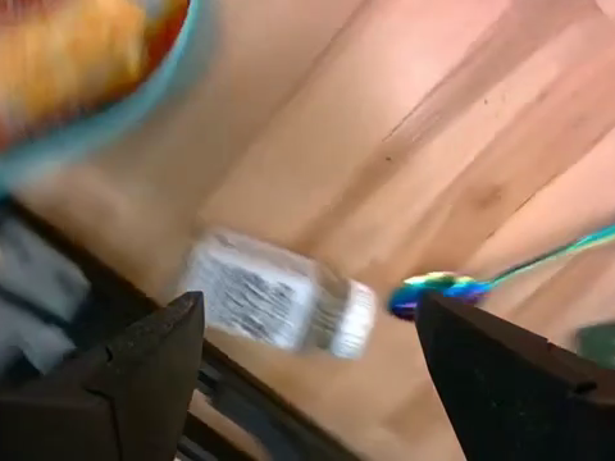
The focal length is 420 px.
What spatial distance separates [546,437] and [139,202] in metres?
0.226

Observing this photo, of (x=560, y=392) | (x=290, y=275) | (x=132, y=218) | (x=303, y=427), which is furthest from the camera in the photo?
(x=303, y=427)

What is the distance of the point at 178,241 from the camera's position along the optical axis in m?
0.247

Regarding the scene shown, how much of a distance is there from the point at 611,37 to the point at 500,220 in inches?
4.09

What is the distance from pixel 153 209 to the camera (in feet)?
0.790

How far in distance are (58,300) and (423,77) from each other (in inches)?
9.35

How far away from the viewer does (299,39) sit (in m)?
0.215

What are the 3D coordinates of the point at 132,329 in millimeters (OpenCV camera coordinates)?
(-34, 19, 78)

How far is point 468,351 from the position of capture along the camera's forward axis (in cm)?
8.5

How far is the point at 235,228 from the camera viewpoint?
9.67 inches

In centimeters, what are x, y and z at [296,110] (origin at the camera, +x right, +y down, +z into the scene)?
(-0.7, -6.5, 22.6)

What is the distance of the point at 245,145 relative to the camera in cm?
23.1

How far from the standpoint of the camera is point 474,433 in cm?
8.4

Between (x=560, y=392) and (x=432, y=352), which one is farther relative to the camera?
(x=432, y=352)

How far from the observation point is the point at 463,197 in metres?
0.244

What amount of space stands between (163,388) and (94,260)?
0.665ft

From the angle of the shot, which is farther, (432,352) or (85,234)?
(85,234)
